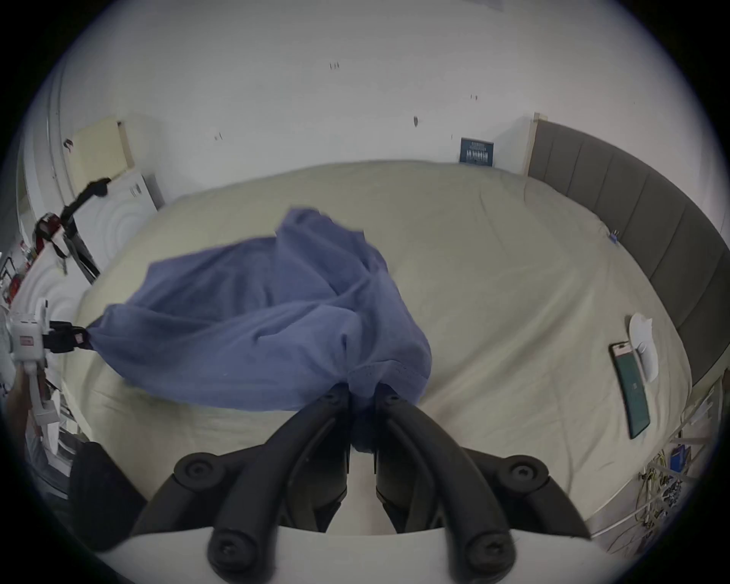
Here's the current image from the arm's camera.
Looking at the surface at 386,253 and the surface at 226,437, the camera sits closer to the surface at 226,437.
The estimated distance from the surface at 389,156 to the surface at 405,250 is 77.5cm.
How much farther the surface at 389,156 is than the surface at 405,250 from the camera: 53.0cm.
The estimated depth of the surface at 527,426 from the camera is 15.6cm.
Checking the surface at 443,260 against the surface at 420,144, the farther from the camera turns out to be the surface at 420,144.
